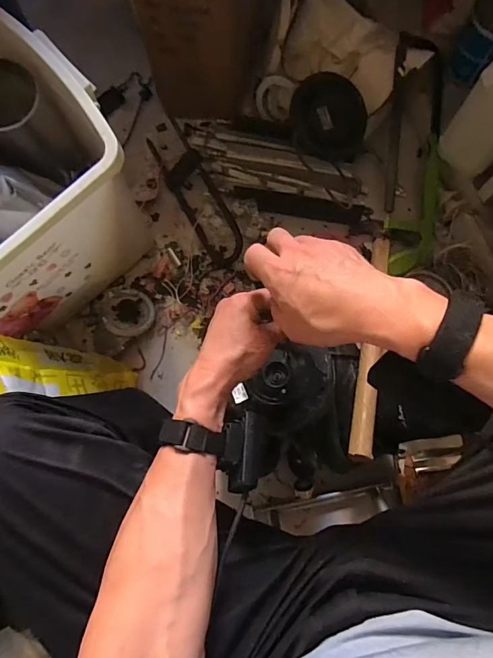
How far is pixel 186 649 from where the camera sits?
11.05 inches

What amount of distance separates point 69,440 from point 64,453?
0.011 meters

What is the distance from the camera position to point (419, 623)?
0.957 feet

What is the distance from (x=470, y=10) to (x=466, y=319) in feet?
1.832

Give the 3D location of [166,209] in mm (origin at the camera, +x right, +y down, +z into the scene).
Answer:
(-170, -255, 856)

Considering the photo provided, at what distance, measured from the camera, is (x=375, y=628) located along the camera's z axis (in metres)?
0.297

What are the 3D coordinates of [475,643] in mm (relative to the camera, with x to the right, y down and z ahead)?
(146, 201, 256)

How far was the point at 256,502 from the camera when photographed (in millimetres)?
723

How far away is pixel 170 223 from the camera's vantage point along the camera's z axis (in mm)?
852

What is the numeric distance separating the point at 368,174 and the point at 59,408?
0.734 meters

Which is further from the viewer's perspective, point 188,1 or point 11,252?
point 188,1

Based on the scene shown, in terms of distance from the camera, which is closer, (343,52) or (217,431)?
(217,431)

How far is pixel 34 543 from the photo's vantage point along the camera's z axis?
0.309m

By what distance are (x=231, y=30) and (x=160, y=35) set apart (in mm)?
125

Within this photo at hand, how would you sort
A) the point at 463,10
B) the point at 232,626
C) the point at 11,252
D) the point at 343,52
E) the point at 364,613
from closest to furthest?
the point at 364,613 → the point at 232,626 → the point at 11,252 → the point at 463,10 → the point at 343,52

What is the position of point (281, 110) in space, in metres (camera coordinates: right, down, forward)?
(0.075, -0.463, 0.850)

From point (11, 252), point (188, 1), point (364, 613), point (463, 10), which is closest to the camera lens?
point (364, 613)

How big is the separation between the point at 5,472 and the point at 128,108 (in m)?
0.873

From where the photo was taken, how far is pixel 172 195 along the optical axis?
33.81 inches

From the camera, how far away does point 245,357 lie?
388mm

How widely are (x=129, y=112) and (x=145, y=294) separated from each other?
0.442 metres

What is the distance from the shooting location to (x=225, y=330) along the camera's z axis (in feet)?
1.306

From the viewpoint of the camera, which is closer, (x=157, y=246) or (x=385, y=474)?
(x=385, y=474)
